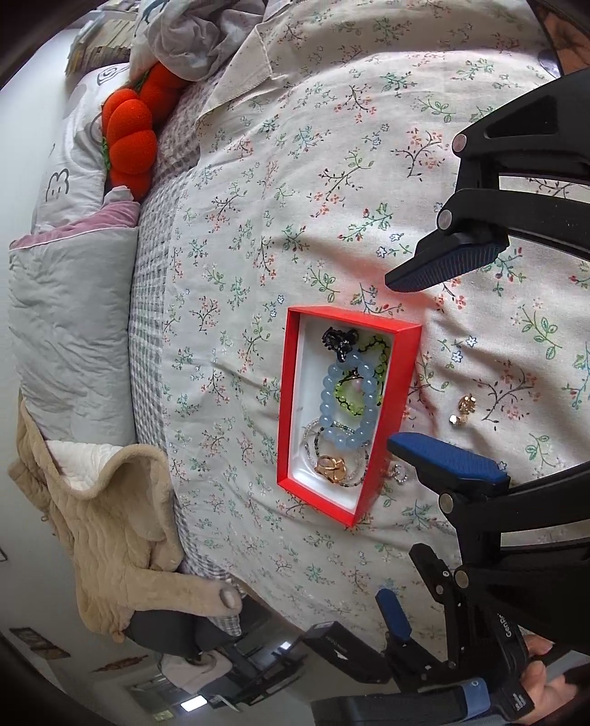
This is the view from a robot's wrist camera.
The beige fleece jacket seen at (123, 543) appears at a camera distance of 63.4cm.
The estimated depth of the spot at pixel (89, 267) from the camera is 44.5cm.
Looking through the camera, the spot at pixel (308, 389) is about 24.5cm away.
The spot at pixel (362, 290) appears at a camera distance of 24.4cm.
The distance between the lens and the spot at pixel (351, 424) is 22.4cm.
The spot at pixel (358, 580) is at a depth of 28.3cm.
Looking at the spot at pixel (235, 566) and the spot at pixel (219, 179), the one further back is the spot at pixel (235, 566).
